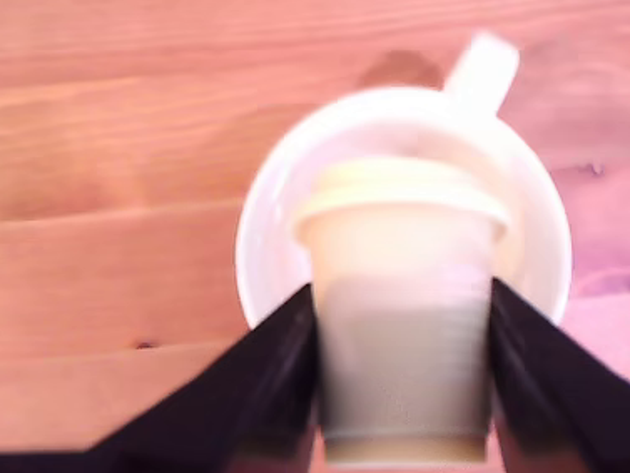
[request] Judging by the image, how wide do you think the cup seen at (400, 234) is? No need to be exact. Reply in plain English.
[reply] My estimate is 25 millimeters.
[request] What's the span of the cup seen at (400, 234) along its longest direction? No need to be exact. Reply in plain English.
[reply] Approximately 43 millimeters.
